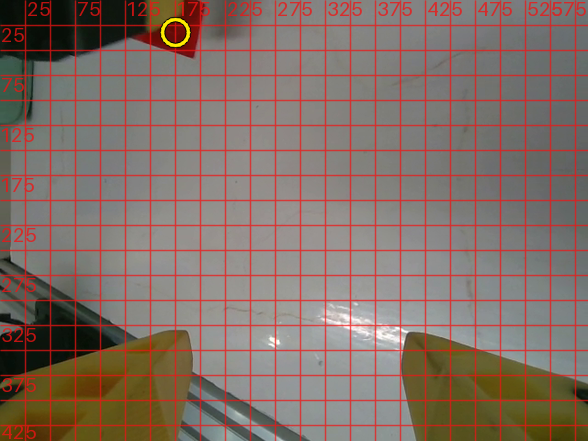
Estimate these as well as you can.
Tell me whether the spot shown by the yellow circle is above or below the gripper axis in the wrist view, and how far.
Up by 8cm.
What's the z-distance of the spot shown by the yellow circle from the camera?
About 21cm.
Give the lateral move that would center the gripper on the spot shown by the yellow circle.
Left by 7cm.
